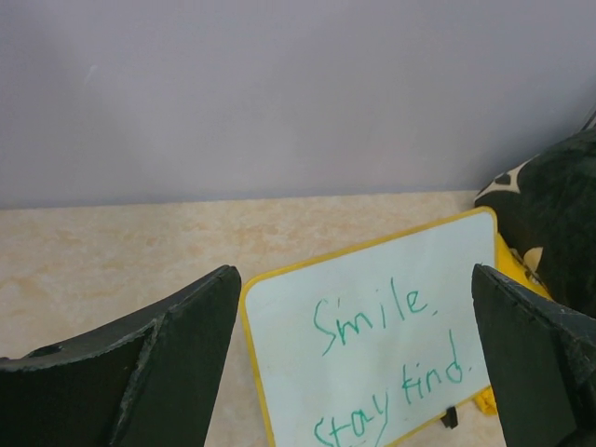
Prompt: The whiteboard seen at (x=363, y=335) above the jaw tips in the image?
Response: No.

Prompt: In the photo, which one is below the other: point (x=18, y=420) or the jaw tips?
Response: Point (x=18, y=420).

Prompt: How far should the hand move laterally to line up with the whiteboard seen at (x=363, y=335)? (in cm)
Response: Right 1.0 cm.

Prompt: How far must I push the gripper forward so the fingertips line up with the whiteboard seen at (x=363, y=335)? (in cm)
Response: 11.7 cm.

